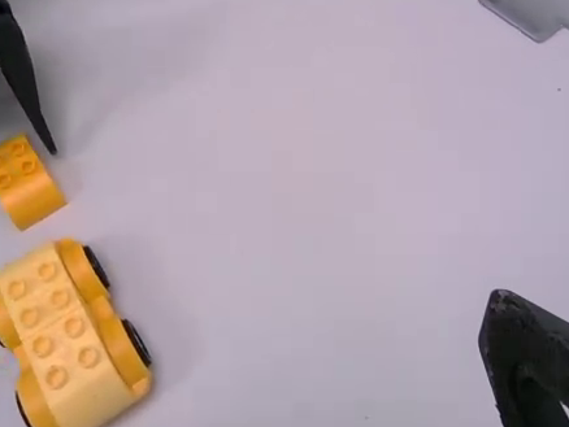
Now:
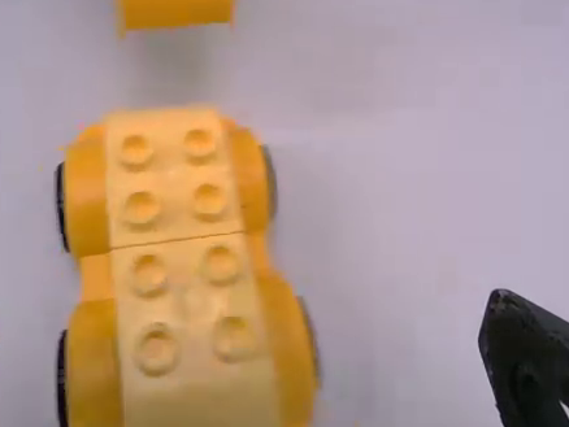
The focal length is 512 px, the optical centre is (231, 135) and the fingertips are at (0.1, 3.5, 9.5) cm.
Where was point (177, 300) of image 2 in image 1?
[57, 352]
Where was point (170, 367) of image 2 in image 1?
[64, 382]
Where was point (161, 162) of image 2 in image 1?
[30, 289]
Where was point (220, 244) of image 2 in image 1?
[70, 317]
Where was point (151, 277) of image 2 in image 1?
[42, 347]
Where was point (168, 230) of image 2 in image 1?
[44, 321]
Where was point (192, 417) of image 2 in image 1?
[81, 398]
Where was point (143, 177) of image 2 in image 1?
[24, 300]
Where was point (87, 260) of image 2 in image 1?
[15, 349]
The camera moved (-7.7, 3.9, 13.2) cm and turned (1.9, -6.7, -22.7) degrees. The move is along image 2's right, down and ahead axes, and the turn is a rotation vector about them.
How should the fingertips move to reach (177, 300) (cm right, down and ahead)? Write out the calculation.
In image 1: (57, 352)
Lens distortion: small
Without the rotation = (57, 352) rotated by (-1.9, 6.7, 22.7) degrees = (48, 292)
Parallax in x = 48 - 177 = -129 px
Pixels from centre = 48 - 231 = -183 px
Depth = (focal length * move right - pixels from centre * move ahead) / parallax = (512 * (-7.7) - (-183) * 13.2) / (-129) = (-3942.4 - (-2415.6)) / (-129) = -1526.8 / (-129) = 11.8 cm
Right of the camera = (x - centre x) * depth / focal length = (177 - 231) * 11.8 / 512 = -1.2 cm
Down from the camera = (y - centre y) * depth / focal length = (300 - 135) * 11.8 / 512 = 3.8 cm
From the fingertips = (right, down, depth) - fingertips = (-1.2, 3.8, 11.8) - (0.1, 3.5, 9.5) = (-1.3, 0.3, 2.3) cm
Between the fingers? no
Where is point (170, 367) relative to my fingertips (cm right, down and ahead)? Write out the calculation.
In image 1: (64, 382)
Lens distortion: small
Without the rotation = (64, 382) rotated by (-1.9, 6.7, 22.7) degrees = (43, 322)
Parallax in x = 43 - 170 = -127 px
Pixels from centre = 43 - 231 = -188 px
Depth = (focal length * move right - pixels from centre * move ahead) / parallax = (512 * (-7.7) - (-188) * 13.2) / (-127) = (-3942.4 - (-2481.6)) / (-127) = -1460.8 / (-127) = 11.5 cm
Right of the camera = (x - centre x) * depth / focal length = (170 - 231) * 11.5 / 512 = -1.4 cm
Down from the camera = (y - centre y) * depth / focal length = (367 - 135) * 11.5 / 512 = 5.2 cm
From the fingertips = (right, down, depth) - fingertips = (-1.4, 5.2, 11.5) - (0.1, 3.5, 9.5) = (-1.5, 1.7, 2.0) cm
Between the fingers? no
